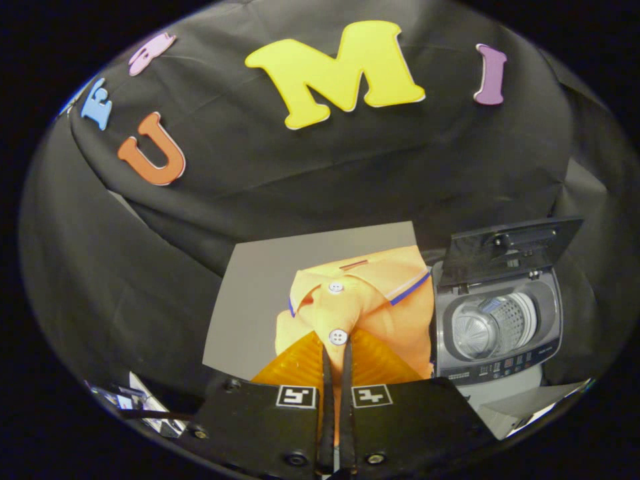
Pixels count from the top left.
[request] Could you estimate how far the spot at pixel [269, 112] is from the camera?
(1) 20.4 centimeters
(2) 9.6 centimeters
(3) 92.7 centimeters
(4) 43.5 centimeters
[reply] 4
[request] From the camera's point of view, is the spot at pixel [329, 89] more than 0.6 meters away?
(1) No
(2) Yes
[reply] 1
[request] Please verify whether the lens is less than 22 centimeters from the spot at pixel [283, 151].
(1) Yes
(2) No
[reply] 2
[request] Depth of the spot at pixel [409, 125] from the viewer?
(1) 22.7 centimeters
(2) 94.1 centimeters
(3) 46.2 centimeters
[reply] 3
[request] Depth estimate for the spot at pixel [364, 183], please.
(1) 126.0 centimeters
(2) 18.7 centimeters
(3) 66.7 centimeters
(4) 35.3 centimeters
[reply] 3
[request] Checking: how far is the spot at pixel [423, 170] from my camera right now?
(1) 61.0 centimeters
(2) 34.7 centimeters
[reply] 1
